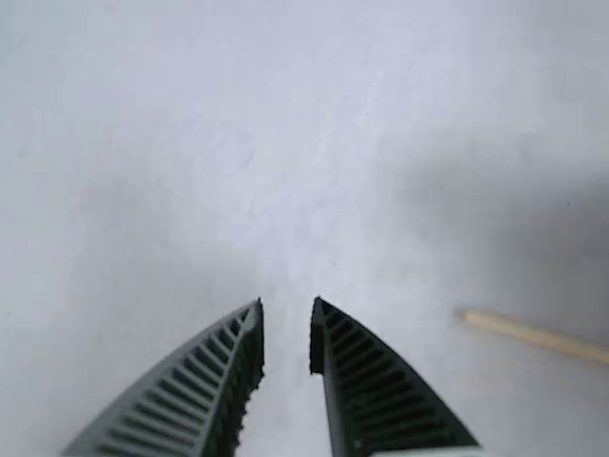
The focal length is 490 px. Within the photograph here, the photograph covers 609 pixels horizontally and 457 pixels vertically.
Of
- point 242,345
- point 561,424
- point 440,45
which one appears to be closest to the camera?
point 242,345

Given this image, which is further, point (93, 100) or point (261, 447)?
point (93, 100)

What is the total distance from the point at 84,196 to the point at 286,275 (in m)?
0.088

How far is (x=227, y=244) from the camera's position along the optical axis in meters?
0.180

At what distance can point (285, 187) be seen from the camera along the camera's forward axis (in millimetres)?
186

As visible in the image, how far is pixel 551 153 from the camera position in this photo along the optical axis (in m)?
0.186

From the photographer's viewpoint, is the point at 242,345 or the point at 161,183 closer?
the point at 242,345

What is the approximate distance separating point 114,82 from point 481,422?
191 mm

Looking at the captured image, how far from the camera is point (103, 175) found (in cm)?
19.3

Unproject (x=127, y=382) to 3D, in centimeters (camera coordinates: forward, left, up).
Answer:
(16.5, 6.0, -5.2)

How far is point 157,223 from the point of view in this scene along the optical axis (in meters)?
0.185

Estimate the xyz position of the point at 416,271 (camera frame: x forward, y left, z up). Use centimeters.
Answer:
(17.4, -3.9, -1.5)

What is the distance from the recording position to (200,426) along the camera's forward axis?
85mm

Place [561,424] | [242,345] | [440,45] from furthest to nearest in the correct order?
[440,45] > [561,424] > [242,345]

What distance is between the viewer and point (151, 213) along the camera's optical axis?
18.6 centimetres

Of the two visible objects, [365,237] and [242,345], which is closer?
[242,345]

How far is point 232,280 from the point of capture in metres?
0.176

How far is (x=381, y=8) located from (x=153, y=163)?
0.118m

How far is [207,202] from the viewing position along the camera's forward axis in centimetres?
18.6

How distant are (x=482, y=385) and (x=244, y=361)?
9.0 cm

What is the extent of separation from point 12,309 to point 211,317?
75 millimetres

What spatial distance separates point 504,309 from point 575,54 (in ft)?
0.357

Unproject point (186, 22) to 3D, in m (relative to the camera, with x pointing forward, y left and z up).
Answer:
(0.216, 0.053, 0.093)
